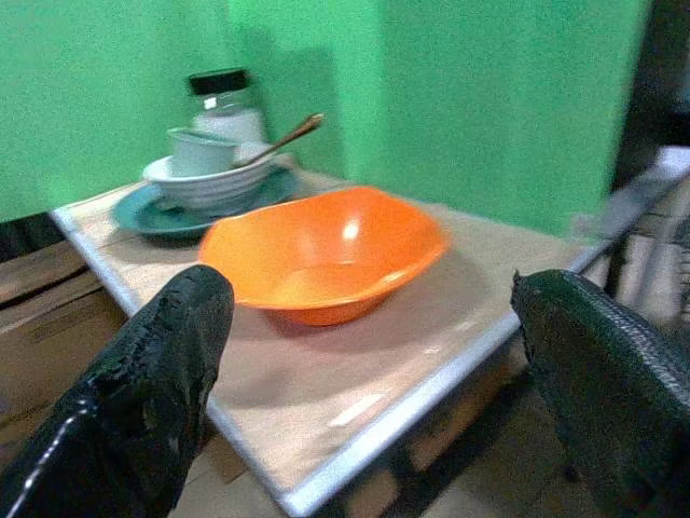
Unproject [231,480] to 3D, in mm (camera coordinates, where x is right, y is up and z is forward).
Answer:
(-241, -473, 918)

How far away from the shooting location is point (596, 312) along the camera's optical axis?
0.07 metres

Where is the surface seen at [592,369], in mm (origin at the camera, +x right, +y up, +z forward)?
(40, -19, 72)

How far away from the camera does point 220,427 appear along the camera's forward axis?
25.6cm

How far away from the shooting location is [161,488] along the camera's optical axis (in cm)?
6.6

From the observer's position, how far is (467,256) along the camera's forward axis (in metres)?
0.40

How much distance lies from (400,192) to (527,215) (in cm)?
15.9

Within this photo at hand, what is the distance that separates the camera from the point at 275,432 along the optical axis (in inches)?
9.63

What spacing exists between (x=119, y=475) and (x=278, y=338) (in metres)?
0.27

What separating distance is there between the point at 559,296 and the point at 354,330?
9.62 inches

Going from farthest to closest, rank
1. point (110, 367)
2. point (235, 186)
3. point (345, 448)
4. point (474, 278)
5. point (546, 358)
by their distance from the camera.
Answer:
point (235, 186) → point (474, 278) → point (345, 448) → point (546, 358) → point (110, 367)

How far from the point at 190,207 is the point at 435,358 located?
336mm

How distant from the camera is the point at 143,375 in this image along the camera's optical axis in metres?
0.06

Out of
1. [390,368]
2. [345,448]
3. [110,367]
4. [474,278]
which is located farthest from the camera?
[474,278]

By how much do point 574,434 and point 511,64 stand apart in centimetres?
36.8

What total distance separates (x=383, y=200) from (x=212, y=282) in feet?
1.01

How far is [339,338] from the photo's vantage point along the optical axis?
1.034ft

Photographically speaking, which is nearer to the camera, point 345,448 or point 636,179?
point 345,448

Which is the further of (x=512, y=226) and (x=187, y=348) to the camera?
(x=512, y=226)

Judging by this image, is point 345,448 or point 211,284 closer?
point 211,284

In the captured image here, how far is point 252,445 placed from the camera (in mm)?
238

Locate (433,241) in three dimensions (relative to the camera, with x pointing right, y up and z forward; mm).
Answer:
(65, 11, 324)

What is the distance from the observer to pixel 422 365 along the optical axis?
0.918ft
